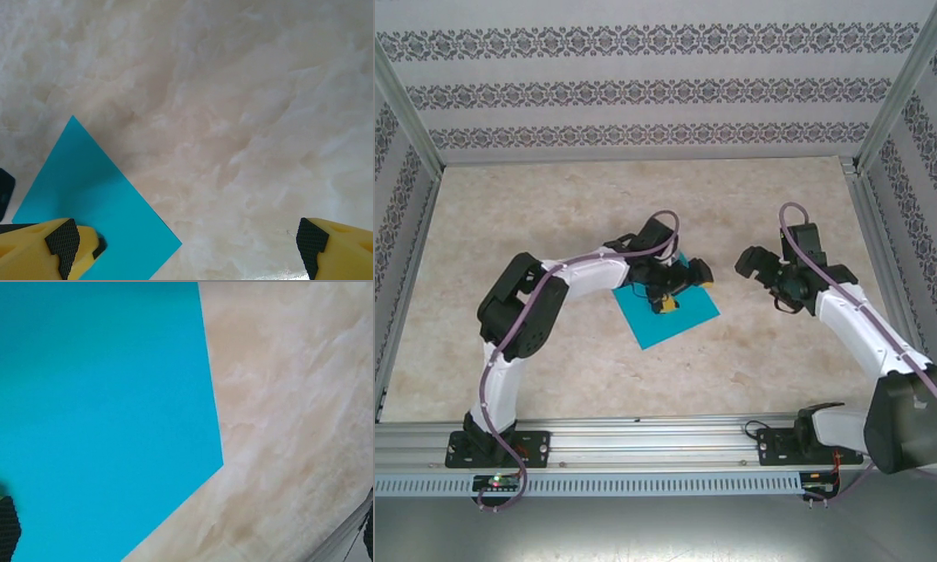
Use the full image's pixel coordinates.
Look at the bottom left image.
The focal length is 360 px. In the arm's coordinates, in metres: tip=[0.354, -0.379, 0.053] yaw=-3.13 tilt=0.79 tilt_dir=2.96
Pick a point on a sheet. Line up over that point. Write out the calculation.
Sheet: pixel (39, 345)
Going straight down, the gripper lands at: (116, 450)
Gap right in the image ≈ -0.016 m
Gap up in the image ≈ 0.042 m
Image right, in the arm's axes = (cos(yaw), sin(yaw)) = (cos(-3.13), sin(-3.13)) = (-1.000, -0.012)
Image up, in the arm's axes = (-sin(yaw), cos(yaw)) = (0.012, -1.000)
Move = gap right · image right + gap up · image up = -0.016 · (-1.000, -0.012) + 0.042 · (0.012, -1.000) = (0.017, -0.042) m
Goal = tip + move = (0.354, -0.379) + (0.017, -0.042) = (0.371, -0.421) m
Length of the move = √(0.017² + (-0.042)²) = 0.045 m
Already lined up (within 0.02 m)? 0.045 ≥ 0.02, so no
